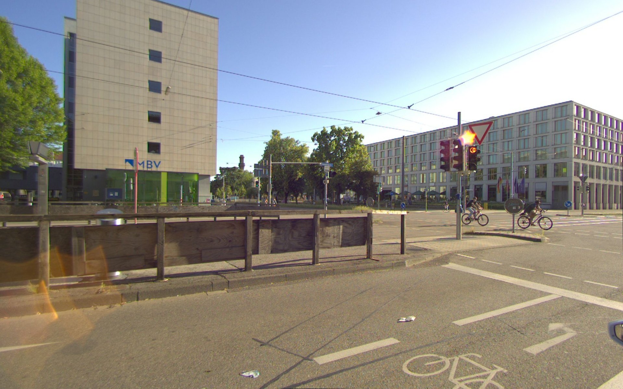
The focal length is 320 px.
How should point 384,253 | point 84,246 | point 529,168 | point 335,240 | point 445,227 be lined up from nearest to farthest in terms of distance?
1. point 84,246
2. point 335,240
3. point 384,253
4. point 445,227
5. point 529,168

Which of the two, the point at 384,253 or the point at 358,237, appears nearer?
the point at 358,237

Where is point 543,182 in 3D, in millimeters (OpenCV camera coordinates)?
(53077, -3258, 73734)

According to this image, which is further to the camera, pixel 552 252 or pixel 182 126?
pixel 182 126

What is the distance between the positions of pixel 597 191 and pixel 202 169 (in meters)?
91.1

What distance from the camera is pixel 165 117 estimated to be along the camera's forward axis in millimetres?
36353

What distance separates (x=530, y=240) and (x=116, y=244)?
39.5ft

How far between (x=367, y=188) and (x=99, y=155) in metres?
40.8

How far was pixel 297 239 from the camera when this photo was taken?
637 centimetres

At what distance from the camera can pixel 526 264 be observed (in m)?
7.30

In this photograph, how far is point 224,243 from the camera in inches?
220

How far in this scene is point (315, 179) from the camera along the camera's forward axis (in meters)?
71.2

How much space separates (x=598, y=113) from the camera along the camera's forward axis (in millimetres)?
77722

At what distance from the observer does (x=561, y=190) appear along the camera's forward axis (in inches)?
2799

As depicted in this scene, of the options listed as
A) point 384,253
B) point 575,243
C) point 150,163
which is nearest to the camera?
point 384,253

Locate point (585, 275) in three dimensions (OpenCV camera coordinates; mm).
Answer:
(5425, 1502, 6390)

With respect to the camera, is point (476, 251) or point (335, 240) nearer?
point (335, 240)

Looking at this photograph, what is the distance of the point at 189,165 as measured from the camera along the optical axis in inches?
1483

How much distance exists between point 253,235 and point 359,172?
54.8m

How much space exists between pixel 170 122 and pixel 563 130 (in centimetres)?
7975

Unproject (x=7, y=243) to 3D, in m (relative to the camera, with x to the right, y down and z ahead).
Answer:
(-4.01, 0.59, 4.18)

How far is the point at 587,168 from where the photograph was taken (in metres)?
75.1

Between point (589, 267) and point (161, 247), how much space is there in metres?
8.92
